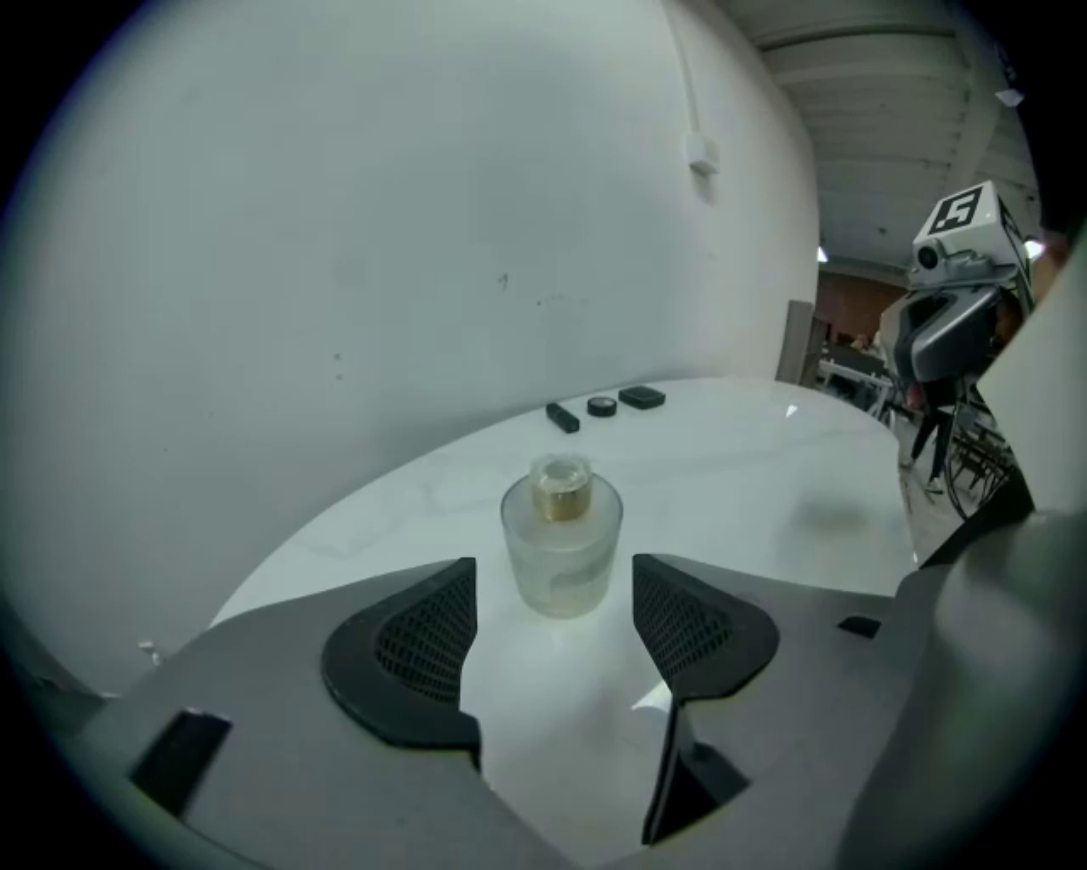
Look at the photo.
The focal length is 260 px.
**Question:** Can you estimate how wide the bottle at (561, 546) actually is?
**Answer:** 5.8 cm

